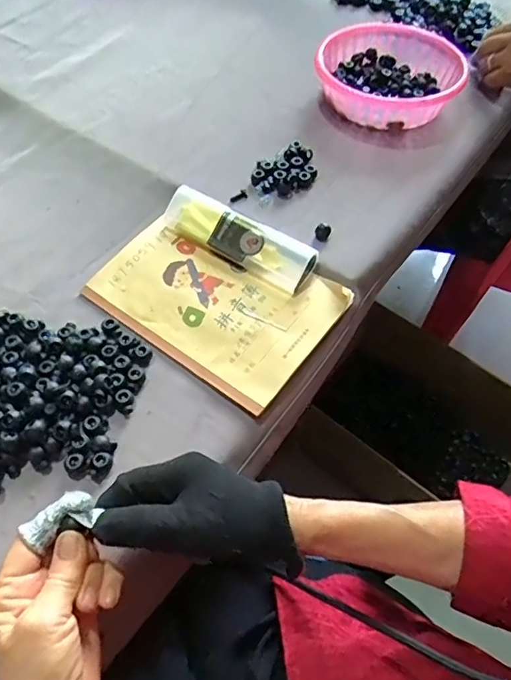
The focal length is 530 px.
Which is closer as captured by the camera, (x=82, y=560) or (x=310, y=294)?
(x=82, y=560)

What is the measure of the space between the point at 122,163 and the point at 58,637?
45.6cm

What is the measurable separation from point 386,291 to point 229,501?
964 mm

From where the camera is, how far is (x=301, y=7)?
2.660 ft

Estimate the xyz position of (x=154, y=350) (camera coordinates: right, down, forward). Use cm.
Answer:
(-8.8, 0.9, 45.7)

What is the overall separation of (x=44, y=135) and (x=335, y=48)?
1.204 ft

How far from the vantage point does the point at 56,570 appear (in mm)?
310

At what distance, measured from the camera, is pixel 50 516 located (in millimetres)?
326

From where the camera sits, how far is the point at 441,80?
645mm

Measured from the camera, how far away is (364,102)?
581 mm

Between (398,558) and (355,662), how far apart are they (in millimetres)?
86

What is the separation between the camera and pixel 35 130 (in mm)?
613

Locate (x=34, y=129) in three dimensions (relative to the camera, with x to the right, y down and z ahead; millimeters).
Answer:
(-259, -247, 614)

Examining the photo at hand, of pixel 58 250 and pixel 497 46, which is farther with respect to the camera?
pixel 497 46

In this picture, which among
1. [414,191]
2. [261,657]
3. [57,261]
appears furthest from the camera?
[414,191]

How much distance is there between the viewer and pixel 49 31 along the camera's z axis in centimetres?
75.9

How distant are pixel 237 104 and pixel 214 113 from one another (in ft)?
0.119

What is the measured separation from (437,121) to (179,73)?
1.072 ft

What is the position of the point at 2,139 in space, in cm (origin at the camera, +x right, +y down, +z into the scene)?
(-29.6, -23.5, 61.1)

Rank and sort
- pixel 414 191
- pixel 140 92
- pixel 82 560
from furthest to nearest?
pixel 140 92, pixel 414 191, pixel 82 560

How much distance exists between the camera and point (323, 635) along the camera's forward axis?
1.270 feet

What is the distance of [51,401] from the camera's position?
1.331ft
